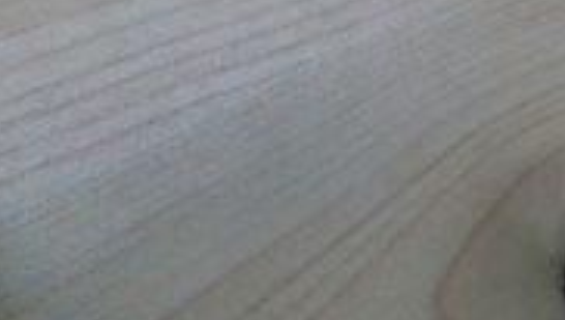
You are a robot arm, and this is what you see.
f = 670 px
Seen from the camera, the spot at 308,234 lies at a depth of 9.9 centimetres.
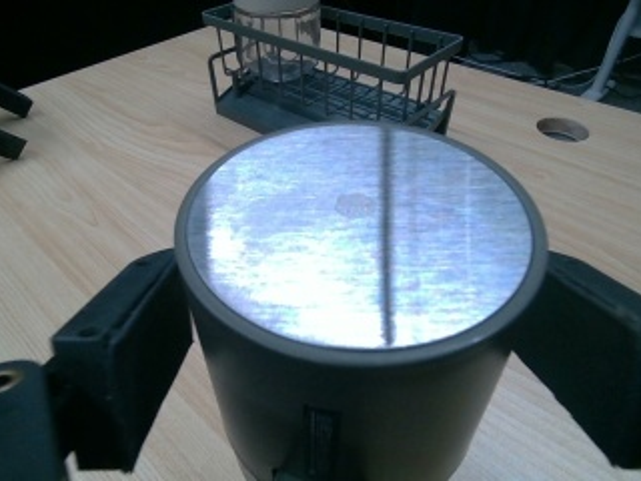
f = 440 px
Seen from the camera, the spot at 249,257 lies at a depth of 6.1 centimetres.
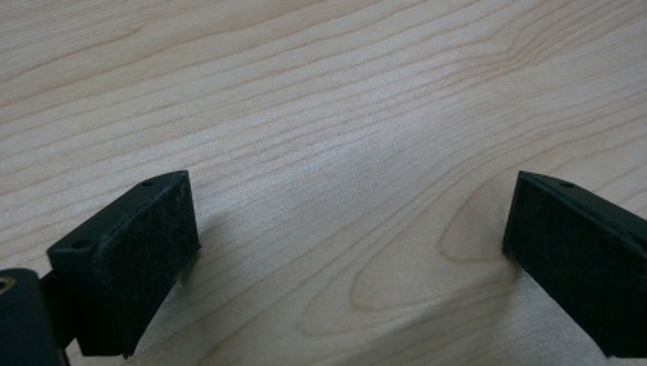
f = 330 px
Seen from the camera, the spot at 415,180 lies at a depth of 10.4 centimetres.
